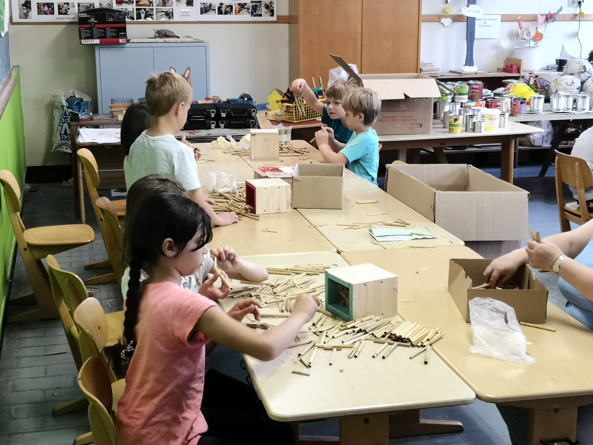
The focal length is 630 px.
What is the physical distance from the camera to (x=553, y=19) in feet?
23.8

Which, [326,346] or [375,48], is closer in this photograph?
[326,346]

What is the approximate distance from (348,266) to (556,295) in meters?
2.23

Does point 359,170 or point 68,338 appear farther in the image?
point 359,170

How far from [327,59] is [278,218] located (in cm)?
410

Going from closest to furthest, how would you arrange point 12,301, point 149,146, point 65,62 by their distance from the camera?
point 149,146 < point 12,301 < point 65,62

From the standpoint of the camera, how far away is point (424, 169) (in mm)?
3373

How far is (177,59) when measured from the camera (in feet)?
21.0

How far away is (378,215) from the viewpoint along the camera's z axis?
2869 millimetres

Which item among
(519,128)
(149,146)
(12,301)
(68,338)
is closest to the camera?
(68,338)

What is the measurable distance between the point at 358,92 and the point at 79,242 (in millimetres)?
1776

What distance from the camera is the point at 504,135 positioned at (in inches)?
202

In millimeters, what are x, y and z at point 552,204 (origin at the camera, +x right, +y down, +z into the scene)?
(2371, -169, 5797)

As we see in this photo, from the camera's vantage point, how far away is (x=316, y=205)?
118 inches

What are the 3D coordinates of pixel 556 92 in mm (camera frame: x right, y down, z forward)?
(2664, -1335, 6422)

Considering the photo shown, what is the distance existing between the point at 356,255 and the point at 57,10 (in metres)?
5.32

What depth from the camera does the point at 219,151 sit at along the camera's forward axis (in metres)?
4.31

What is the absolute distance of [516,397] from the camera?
145 cm

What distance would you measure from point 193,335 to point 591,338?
1086mm

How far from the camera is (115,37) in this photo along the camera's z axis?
240 inches

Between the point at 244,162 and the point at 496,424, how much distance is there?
2.15 m

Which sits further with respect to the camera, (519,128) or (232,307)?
(519,128)

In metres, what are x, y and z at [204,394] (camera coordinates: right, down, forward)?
(-0.30, 0.55, 2.02)
